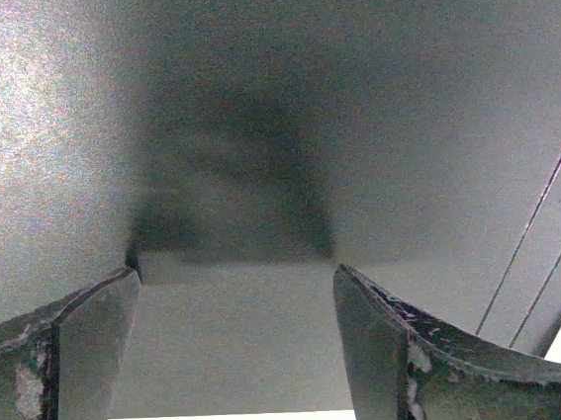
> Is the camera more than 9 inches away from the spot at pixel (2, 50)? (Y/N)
N
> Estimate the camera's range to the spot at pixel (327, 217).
Approx. 5.5 inches
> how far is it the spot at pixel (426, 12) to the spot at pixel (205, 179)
Approx. 2.9 inches
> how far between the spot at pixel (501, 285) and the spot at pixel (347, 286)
Approx. 3.0 inches
